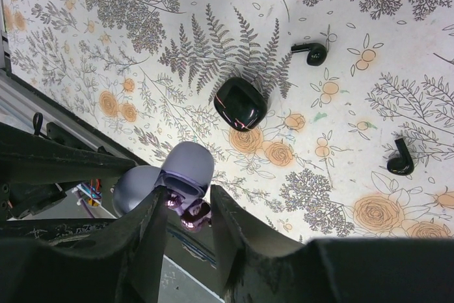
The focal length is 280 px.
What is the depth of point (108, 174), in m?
0.15
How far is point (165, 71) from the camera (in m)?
0.34
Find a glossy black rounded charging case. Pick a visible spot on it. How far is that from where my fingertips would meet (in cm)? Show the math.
Where the fingertips would meet: pixel (188, 190), depth ≈ 14.9 cm
Glossy black rounded charging case: pixel (239, 103), depth ≈ 27.6 cm
Ahead = object depth - fingertip depth = 27.6 - 14.9 = 12.7 cm
Right of the fingertips ≈ 5.0 cm
Down from the fingertips ≈ -7.0 cm
Total distance = √(ahead² + right² + down²) = √(12.7² + 5.0² + (-7.0)²) = 15.3 cm
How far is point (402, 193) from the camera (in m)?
0.25
